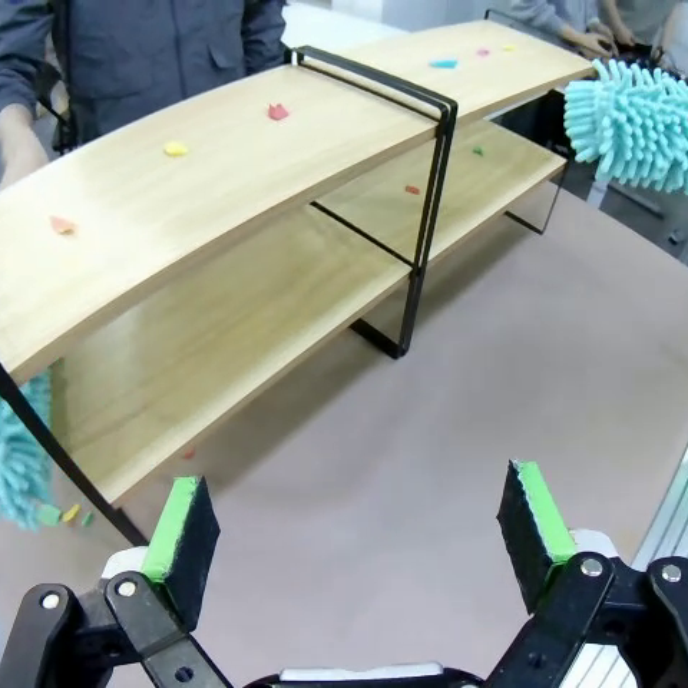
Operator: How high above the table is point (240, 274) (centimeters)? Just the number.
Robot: 15.9
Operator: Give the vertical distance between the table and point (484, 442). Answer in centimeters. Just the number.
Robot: 0.0
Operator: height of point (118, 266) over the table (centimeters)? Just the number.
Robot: 33.8
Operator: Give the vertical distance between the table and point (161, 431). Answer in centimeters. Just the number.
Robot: 15.9
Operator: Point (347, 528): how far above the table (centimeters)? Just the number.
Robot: 0.0
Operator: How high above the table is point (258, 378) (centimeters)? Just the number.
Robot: 16.0
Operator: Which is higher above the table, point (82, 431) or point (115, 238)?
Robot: point (115, 238)
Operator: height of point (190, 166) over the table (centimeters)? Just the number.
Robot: 33.9
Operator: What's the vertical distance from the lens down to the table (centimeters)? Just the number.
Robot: 54.9
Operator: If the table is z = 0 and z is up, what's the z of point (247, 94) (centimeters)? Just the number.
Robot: 33.9
